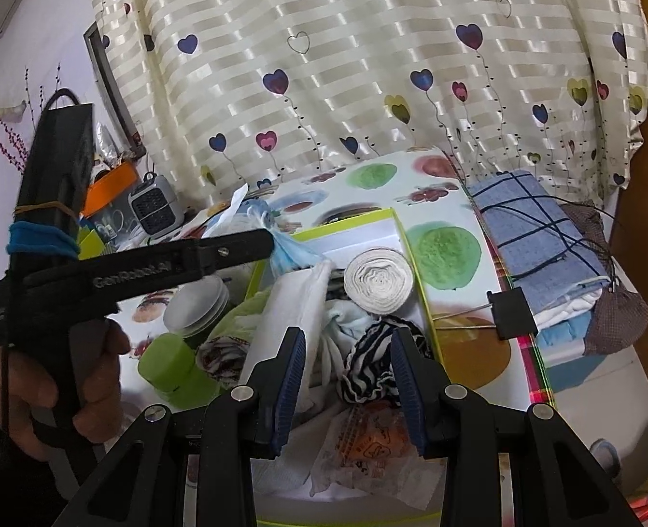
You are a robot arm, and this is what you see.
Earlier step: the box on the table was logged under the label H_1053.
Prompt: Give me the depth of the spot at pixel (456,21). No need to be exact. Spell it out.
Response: Seventeen inches

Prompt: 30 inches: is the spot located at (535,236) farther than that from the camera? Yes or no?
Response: No

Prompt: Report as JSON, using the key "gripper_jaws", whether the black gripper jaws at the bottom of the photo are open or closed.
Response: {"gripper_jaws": "open"}

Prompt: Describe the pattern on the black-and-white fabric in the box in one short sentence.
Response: It has black and white stripes.

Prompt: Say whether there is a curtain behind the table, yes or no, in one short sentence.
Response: Yes, a curtain hangs behind the table.

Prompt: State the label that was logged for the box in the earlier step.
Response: H_1053

